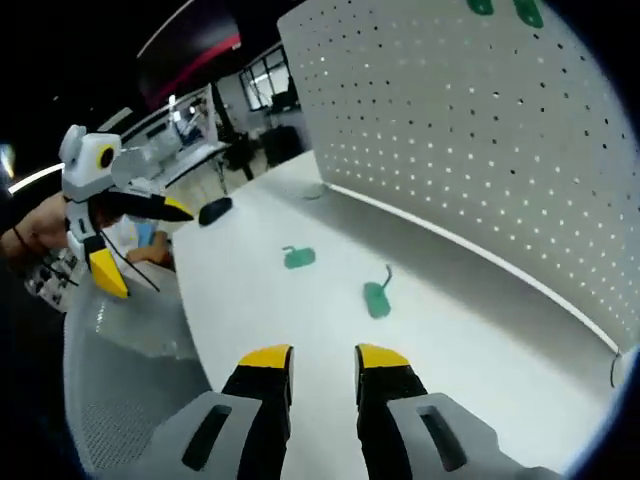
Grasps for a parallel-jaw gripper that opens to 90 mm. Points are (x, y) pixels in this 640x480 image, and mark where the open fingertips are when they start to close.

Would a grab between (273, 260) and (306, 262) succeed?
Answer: No

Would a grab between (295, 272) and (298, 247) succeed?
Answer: Yes

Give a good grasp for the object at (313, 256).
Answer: [[276, 257], [329, 257]]

